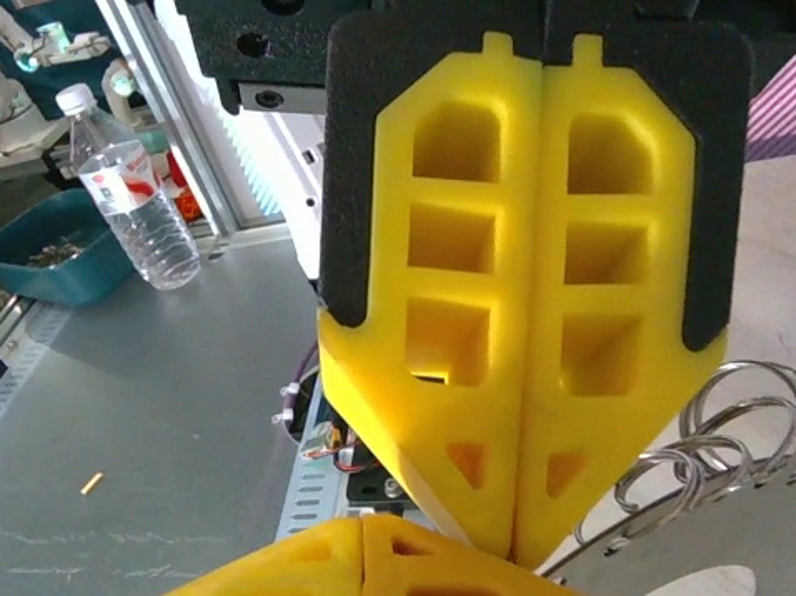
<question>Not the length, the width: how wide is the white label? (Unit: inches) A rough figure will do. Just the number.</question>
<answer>2</answer>
